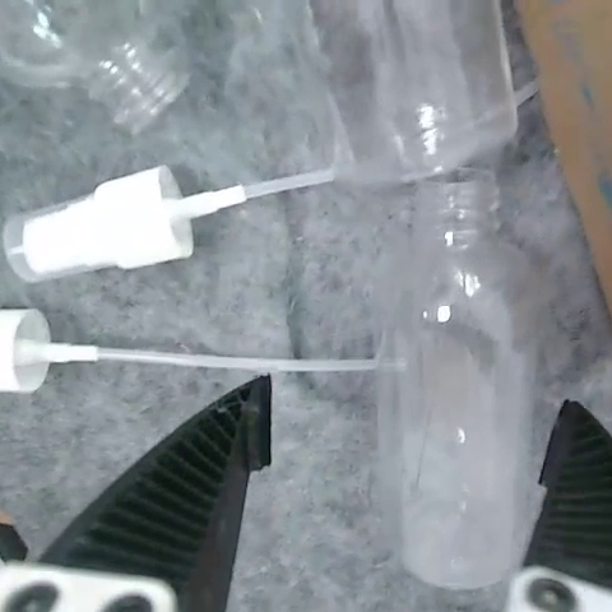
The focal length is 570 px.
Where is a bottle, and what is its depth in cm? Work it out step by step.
Location: (459, 349)
Opposite edges: (449, 588), (464, 173)
Size in pixels = √((464 − 449)² + (588 − 173)²) = 415 px
Physical size ≈ 12.2 cm
Depth = focal length × physical size ÷ size in pixels = 570 × 12.2 ÷ 415 = 16.8 cm
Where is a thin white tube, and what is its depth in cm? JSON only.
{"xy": [156, 357], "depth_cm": 17.3}
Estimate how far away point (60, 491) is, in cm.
19.4
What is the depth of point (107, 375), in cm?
17.5
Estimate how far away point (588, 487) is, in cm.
9.5
